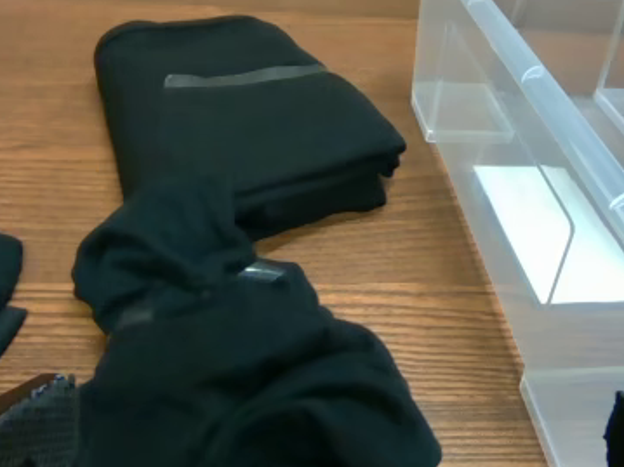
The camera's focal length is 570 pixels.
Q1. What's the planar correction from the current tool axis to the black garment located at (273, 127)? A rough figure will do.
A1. Left by 4cm; down by 3cm

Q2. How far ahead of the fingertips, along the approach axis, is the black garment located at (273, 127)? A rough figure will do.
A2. 25cm

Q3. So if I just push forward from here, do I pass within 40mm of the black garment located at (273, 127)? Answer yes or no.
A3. No

